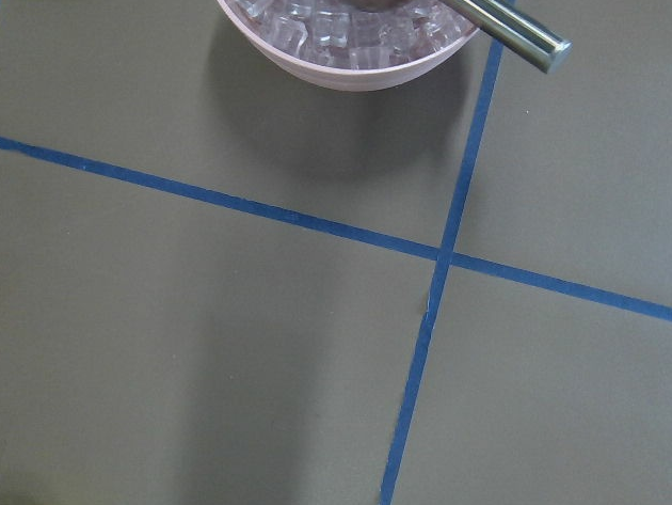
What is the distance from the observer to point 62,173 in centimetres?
38.7

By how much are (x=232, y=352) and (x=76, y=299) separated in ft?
0.419

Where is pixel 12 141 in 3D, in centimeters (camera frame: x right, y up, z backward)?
(-25.7, 8.8, -39.0)

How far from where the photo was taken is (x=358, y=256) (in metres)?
0.378

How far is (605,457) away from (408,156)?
0.878 ft

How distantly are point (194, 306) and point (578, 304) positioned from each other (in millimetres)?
291

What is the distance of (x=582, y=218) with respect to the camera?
37.7 cm

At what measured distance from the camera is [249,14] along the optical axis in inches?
13.30

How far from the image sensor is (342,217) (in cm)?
38.0

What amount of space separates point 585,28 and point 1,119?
0.469 meters

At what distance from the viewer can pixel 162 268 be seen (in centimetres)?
38.0

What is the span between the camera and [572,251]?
375 millimetres

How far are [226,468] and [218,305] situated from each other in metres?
0.121

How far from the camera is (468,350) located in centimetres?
37.1

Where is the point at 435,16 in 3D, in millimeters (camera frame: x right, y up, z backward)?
(68, 160, -334)

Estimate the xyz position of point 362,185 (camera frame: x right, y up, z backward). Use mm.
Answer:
(20, 52, -382)

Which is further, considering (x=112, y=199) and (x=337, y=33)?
(x=112, y=199)

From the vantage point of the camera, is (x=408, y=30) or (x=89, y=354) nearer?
(x=408, y=30)

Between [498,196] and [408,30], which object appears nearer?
[408,30]

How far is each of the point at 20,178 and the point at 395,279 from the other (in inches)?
11.99

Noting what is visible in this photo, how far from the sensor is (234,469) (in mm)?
368
